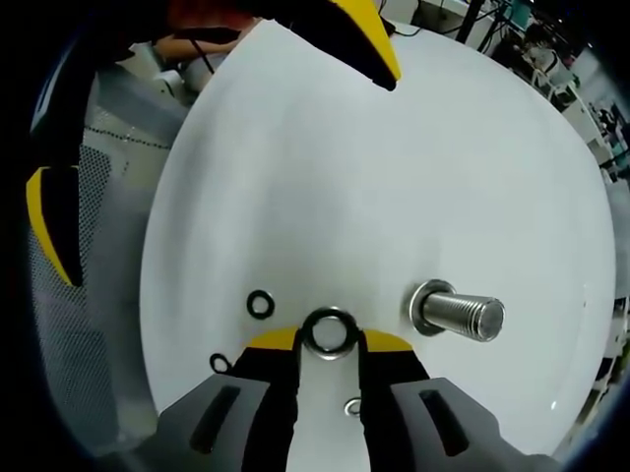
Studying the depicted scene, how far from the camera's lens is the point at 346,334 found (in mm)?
121

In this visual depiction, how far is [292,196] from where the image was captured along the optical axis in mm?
138

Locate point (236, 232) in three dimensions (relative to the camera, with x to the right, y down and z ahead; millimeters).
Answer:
(-59, -6, 134)

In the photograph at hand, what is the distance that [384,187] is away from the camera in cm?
13.7

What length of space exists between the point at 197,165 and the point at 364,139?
139 millimetres

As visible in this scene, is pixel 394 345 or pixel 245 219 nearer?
pixel 394 345

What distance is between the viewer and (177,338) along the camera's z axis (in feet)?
0.399

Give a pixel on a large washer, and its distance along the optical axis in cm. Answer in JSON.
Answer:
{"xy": [329, 314], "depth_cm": 12.4}

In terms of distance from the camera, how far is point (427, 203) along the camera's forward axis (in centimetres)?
13.5

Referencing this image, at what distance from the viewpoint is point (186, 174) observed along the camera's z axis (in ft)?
0.476

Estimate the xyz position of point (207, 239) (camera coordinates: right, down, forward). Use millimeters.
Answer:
(-83, -1, 134)

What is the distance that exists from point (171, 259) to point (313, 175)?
127 millimetres

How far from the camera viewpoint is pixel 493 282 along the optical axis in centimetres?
12.3

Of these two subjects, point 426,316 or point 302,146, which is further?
point 302,146

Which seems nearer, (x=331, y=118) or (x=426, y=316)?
(x=426, y=316)

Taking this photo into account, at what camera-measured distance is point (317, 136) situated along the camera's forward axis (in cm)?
14.6

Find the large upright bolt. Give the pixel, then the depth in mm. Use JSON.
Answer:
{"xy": [458, 314], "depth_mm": 74}

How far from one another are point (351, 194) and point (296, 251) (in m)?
0.052

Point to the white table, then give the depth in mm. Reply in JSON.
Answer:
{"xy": [295, 147], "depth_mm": 145}

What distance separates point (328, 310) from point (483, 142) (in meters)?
0.213
